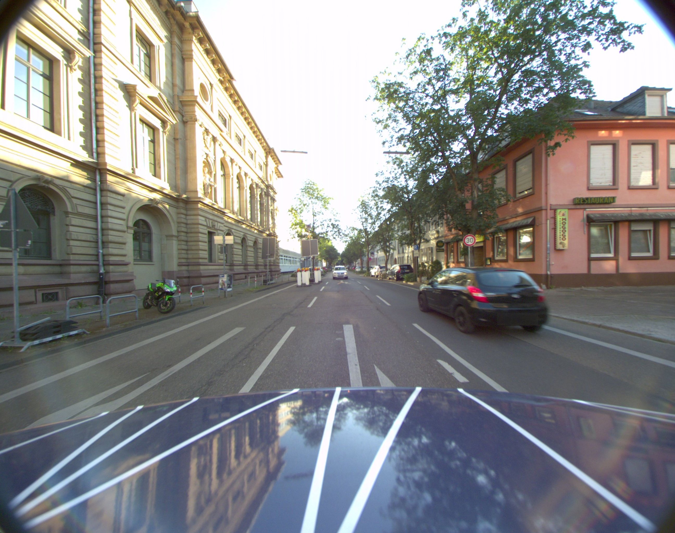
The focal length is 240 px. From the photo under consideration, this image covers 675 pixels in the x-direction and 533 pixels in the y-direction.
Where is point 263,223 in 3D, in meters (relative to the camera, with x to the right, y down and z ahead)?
(-9.35, -5.71, 29.62)

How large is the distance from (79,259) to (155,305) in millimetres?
4254

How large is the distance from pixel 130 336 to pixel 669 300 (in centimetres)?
1802

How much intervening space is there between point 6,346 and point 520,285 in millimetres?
11400

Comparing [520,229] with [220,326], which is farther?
[520,229]

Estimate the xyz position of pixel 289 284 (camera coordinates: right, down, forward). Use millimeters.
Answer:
(-4810, 1516, 23099)

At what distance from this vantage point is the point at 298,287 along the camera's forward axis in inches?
746

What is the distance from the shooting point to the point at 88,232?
954 cm

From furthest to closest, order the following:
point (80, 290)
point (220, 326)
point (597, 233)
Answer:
point (597, 233)
point (80, 290)
point (220, 326)

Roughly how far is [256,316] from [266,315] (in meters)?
0.33

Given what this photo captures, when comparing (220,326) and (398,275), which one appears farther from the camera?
(398,275)

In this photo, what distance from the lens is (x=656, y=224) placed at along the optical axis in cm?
1202

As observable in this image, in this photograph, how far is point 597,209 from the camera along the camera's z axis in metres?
11.9

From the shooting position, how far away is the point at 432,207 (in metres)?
13.6

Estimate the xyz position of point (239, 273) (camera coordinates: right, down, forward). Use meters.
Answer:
(-8.71, 0.43, 20.88)

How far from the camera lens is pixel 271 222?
101ft

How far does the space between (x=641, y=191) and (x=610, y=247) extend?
316 cm

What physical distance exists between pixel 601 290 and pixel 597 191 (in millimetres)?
4986

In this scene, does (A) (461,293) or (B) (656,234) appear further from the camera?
(B) (656,234)

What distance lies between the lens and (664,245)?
474 inches

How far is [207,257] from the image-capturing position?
1569 cm

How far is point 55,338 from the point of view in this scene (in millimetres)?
5036

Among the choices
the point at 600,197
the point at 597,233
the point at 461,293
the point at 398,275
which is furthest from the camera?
the point at 398,275
